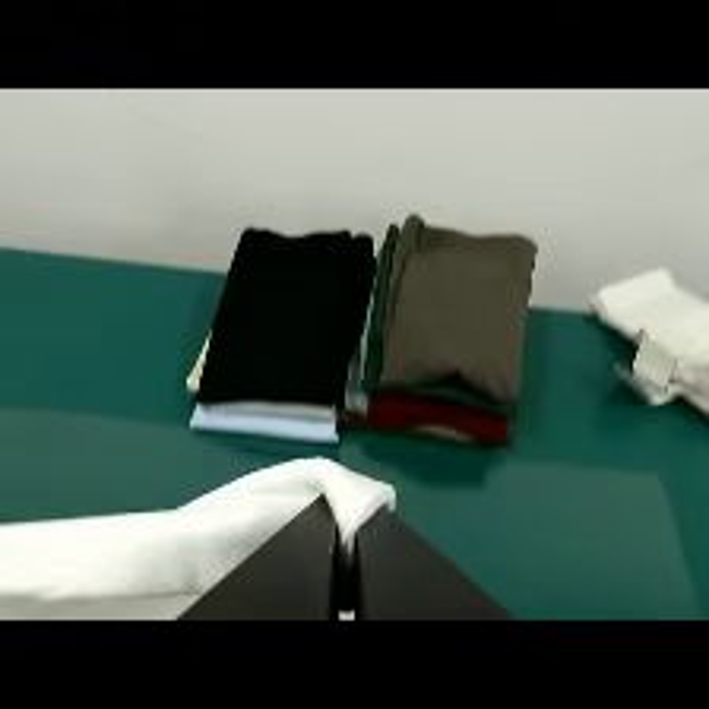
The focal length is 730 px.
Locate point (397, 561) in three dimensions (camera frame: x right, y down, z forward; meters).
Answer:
(0.015, 0.028, 0.123)

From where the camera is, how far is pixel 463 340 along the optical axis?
0.758 metres

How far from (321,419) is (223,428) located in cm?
10.3

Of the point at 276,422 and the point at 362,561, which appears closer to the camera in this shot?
the point at 362,561

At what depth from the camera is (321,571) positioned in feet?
0.409

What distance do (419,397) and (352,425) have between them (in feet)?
0.247

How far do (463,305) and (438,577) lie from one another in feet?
2.322

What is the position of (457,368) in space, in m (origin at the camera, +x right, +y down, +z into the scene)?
(0.151, -0.025, 0.730)

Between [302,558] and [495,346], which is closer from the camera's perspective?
[302,558]

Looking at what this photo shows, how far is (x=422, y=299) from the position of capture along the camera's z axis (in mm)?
793

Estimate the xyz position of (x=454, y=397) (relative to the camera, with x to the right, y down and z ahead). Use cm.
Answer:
(14.8, 0.3, 73.3)

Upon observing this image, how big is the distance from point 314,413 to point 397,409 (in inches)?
3.30

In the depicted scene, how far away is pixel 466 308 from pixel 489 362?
0.257 ft

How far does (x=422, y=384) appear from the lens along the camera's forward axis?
2.403 feet

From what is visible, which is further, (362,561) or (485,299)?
(485,299)

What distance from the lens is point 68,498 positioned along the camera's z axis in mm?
686

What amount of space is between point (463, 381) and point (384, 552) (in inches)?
24.77

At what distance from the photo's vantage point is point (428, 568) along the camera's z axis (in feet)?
0.400

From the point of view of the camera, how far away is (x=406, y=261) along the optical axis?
2.749 feet

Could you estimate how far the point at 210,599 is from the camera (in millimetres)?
111

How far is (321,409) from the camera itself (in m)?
0.726
